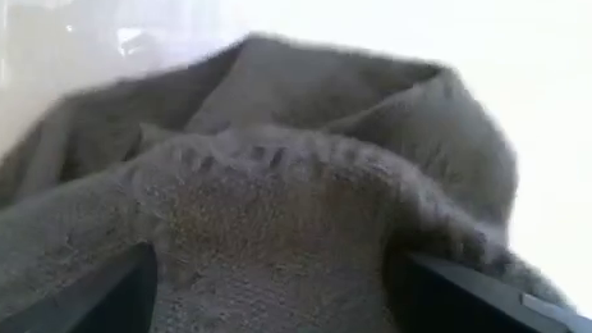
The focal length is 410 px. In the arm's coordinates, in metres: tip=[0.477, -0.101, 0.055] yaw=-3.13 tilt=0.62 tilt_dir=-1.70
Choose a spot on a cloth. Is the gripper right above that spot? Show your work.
Cloth: pixel (293, 160)
Spot straight below the gripper: (276, 258)
Gap right in the image ≈ 0.000 m
Gap up in the image ≈ 0.021 m
Image right, in the arm's axes = (cos(yaw), sin(yaw)) = (cos(-3.13), sin(-3.13)) = (-1.000, -0.012)
Image up, in the arm's axes = (-sin(yaw), cos(yaw)) = (0.012, -1.000)
Move = gap right × image right + gap up × image up = 0.000 × (-1.000, -0.012) + 0.021 × (0.012, -1.000) = (0.000, -0.021) m
New position = tip + move = (0.477, -0.101) + (0.000, -0.021) = (0.477, -0.122) m
Length of the move = √(0.000² + (-0.021)²) = 0.021 m
Lined up (within 0.02 m)? 0.021 ≥ 0.02, so no
